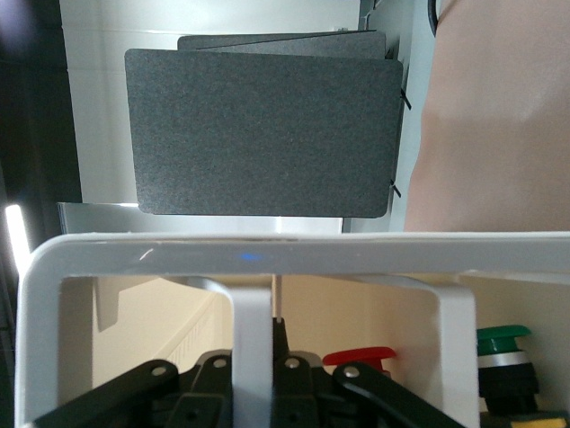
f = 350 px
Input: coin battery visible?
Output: No
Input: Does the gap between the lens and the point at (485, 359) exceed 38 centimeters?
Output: No
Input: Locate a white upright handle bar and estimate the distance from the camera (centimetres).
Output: (251, 313), 10.4 centimeters
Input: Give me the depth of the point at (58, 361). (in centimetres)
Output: Approximately 10.3 centimeters
